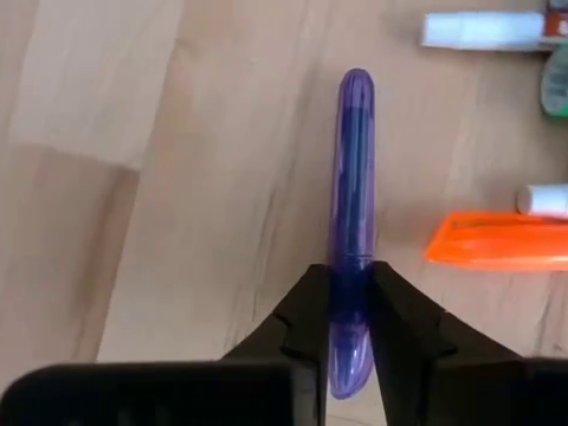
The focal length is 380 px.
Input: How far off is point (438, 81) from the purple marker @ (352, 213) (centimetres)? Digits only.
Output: 3.8
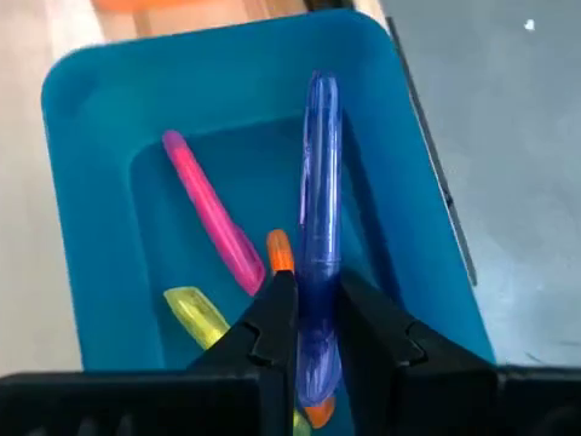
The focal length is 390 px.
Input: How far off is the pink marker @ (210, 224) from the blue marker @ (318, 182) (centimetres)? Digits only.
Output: 9.3
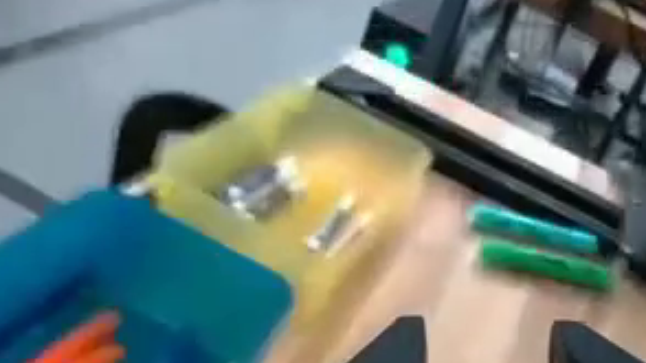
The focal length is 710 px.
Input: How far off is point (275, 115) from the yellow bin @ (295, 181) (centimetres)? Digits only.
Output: 5.3
